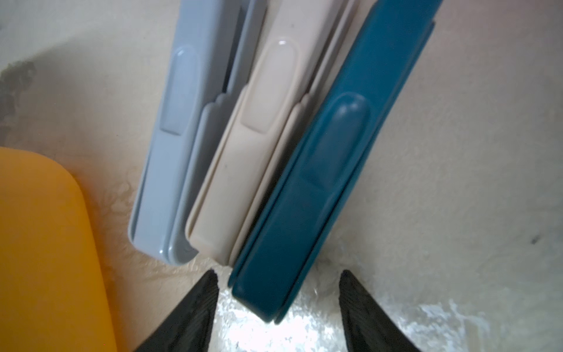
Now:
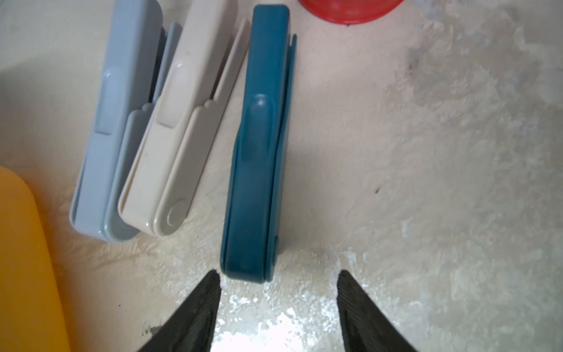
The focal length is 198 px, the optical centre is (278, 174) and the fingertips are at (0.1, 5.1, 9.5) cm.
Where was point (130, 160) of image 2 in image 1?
[202, 168]
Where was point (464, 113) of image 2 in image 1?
out of view
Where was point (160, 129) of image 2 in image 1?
[245, 133]
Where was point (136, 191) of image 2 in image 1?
[208, 213]
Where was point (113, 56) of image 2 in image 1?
[187, 30]
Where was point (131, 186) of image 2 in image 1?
[203, 205]
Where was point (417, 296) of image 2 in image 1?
out of view
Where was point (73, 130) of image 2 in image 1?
[127, 119]
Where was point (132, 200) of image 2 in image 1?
[204, 223]
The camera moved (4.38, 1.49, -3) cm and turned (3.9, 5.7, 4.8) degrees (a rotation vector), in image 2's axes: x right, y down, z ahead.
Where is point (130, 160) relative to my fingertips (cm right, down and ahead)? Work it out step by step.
Same point in image 1: (202, 168)
Lens distortion: small
Corrected for the turn = (202, 168) rotated by (-3.9, -5.7, -4.8) degrees = (179, 189)
Disparity in x = 179 - 130 = 49 px
Pixels from centre = 179 - 278 = -99 px
Depth = (focal length × move right - pixels from centre × move ahead) / disparity = (198 × 4.38 - (-99) × (-3)) / 49 = (867.24 - 297) / 49 = 570.24 / 49 = 11.6 cm
Right of the camera = (x - centre x) × depth / focal length = (130 - 278) × 11.6 / 198 = -8.7 cm
Down from the camera = (y - centre y) × depth / focal length = (160 - 174) × 11.6 / 198 = -0.8 cm
From the fingertips = (right, down, depth) - fingertips = (-8.7, -0.8, 11.6) - (0.1, 5.1, 9.5) = (-8.8, -5.9, 2.1) cm
Between the fingers? no
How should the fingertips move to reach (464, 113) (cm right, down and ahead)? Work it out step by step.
Same point in image 1: out of view, so can't triangulate
Depth by eye ≈ 12.4 cm
Right of the camera ≈ 11.7 cm
Down from the camera ≈ -3.6 cm
From the fingertips = (right, down, depth) - fingertips = (11.7, -3.6, 12.4) - (0.1, 5.1, 9.5) = (11.6, -8.7, 2.9) cm
Between the fingers? no
